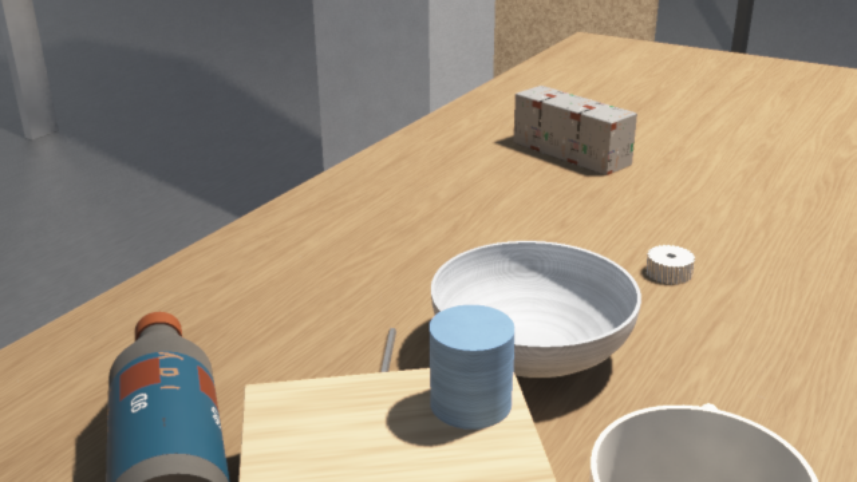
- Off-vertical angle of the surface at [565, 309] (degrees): 57°
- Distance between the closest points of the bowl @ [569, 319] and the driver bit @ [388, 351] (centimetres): 4.0 cm
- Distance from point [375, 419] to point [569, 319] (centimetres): 21.1 cm
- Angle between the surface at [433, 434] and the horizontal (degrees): 0°
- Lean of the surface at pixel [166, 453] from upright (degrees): 85°
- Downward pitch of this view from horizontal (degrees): 27°
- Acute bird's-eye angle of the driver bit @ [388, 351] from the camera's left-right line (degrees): 86°
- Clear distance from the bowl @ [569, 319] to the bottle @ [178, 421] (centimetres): 14.6 cm
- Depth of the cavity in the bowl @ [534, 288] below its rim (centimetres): 4.8 cm
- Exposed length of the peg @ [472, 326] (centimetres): 5.0 cm
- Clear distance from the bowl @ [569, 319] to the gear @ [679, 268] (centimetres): 7.9 cm
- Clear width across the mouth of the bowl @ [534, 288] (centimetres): 13.5 cm
